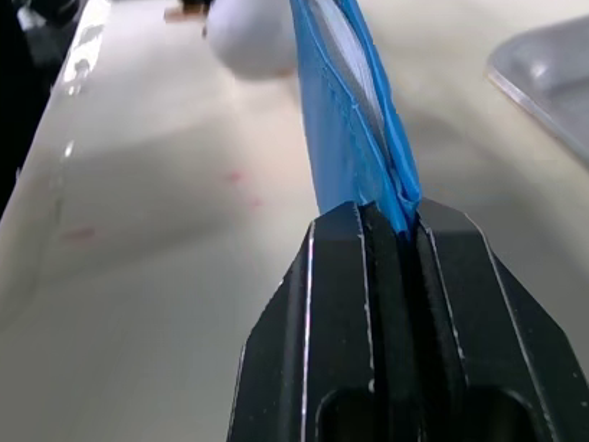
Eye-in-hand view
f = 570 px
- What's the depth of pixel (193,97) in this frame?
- About 395mm from the camera.
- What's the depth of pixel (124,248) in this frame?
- About 274mm from the camera.
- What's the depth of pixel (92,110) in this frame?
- About 412mm from the camera.
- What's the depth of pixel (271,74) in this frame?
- About 264mm from the camera.
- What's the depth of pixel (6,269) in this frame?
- About 281mm from the camera.
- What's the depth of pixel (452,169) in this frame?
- About 264mm from the camera.
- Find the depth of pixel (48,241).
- I'd say 293mm.
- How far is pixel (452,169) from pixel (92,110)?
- 273mm or so.
